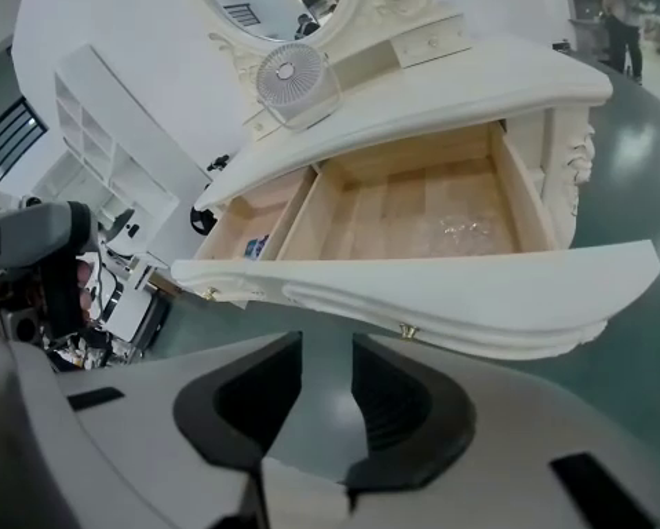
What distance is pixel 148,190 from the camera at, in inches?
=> Depth: 48.6 inches.
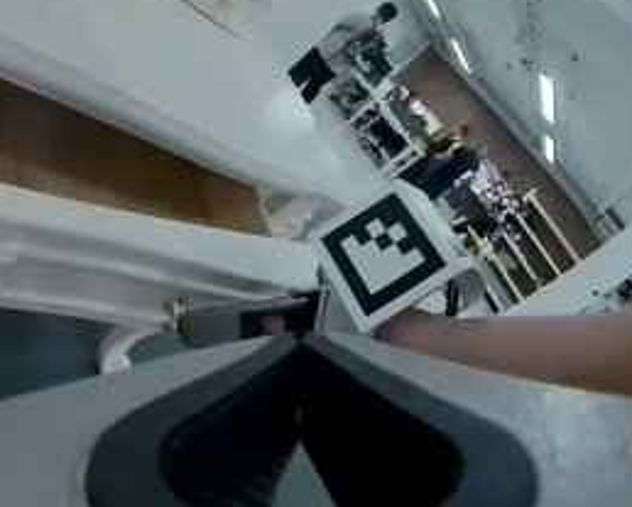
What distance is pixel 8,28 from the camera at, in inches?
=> Depth: 6.4 inches.
